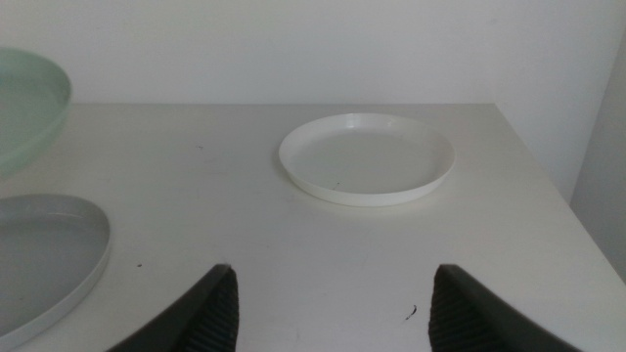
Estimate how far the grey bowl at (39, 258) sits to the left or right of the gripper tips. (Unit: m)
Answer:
Just about 0.228 meters left.
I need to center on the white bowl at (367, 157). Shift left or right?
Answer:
Right.
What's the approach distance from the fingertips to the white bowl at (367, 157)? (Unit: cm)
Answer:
That'd be 36.4 centimeters.
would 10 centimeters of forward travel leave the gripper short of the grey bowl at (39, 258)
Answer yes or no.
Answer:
Yes.
